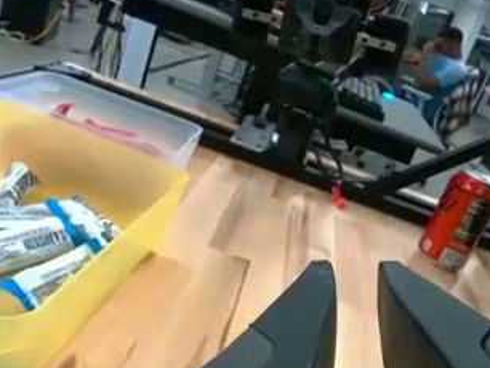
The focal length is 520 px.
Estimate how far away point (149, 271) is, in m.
0.417
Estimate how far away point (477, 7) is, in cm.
421.5
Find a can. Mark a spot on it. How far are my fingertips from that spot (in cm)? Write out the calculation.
Where the fingertips would meet: pixel (358, 283), depth ≈ 11.0 cm
Can: pixel (471, 196), depth ≈ 61.6 cm
Forward = object depth - fingertip depth = 61.6 - 11.0 = 50.6 cm
Right of the fingertips ≈ 18.1 cm
Down from the fingertips ≈ -1.5 cm
Distance = sqrt(forward^2 + right^2 + down^2) = sqrt(50.6^2 + 18.1^2 + (-1.5)^2) = 53.8 cm
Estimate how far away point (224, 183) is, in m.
0.646
